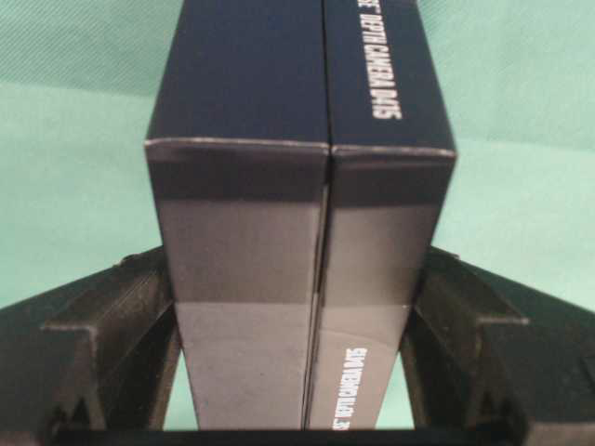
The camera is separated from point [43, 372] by 8.1 centimetres.
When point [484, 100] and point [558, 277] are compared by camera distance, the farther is point [558, 277].
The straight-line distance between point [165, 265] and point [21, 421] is 5.4 centimetres.
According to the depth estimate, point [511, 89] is 21.7 centimetres from the camera.
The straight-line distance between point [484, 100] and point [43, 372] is 18.5 centimetres.
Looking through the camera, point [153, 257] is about 13.2 centimetres away.
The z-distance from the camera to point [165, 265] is 12.9 centimetres.
